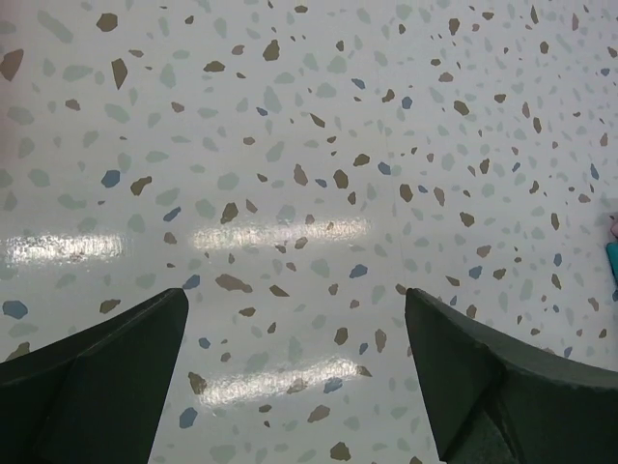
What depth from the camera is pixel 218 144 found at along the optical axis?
0.327m

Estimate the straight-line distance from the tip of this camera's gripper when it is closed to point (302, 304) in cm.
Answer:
18.6

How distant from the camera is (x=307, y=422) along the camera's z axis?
31.6cm

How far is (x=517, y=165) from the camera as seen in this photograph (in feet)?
1.428

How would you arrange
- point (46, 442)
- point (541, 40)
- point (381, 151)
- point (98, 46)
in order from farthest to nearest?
point (541, 40)
point (381, 151)
point (98, 46)
point (46, 442)

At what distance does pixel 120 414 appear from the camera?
9.6 centimetres

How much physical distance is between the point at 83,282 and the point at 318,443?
0.228 m

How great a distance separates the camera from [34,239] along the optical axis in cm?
27.3

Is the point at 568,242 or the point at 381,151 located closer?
the point at 381,151

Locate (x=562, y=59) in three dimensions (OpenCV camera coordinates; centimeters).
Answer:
(32.5, -23.1, 48.9)

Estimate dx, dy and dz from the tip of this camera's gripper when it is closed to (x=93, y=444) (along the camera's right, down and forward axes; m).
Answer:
(-0.042, 0.023, -0.064)

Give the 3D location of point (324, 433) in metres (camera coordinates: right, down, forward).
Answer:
(0.008, 0.169, 0.319)

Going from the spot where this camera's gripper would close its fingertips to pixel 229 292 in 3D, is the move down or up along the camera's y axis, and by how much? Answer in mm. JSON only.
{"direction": "down", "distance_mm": 23}

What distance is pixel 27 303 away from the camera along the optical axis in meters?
0.266

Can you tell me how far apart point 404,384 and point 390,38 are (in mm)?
356

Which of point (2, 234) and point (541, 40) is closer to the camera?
point (2, 234)

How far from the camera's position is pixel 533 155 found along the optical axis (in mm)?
446

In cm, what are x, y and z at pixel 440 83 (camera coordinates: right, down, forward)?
(14.0, -16.9, 41.7)

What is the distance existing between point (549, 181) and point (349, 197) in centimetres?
26.7

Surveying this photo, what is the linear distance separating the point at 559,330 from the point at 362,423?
0.257 m

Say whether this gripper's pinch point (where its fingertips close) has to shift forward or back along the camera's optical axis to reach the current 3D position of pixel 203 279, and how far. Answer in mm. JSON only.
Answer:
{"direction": "forward", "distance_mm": 158}

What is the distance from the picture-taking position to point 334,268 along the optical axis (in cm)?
34.4

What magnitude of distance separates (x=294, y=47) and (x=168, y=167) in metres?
0.171

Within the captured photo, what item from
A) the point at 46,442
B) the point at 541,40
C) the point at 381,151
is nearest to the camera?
the point at 46,442

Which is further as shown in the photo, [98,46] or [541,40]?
[541,40]

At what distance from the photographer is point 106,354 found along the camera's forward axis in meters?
0.089

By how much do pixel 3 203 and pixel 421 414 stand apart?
1.268 ft
